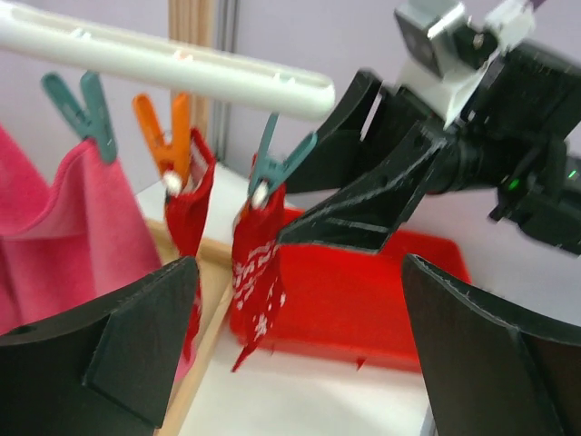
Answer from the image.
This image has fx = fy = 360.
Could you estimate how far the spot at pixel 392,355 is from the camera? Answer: 53.8 cm
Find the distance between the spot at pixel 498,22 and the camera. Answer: 19.1 cm
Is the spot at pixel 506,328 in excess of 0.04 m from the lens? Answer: Yes
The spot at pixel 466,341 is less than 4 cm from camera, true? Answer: No
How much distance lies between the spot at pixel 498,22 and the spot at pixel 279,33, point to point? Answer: 59.3 cm
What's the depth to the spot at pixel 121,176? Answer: 23.0 cm
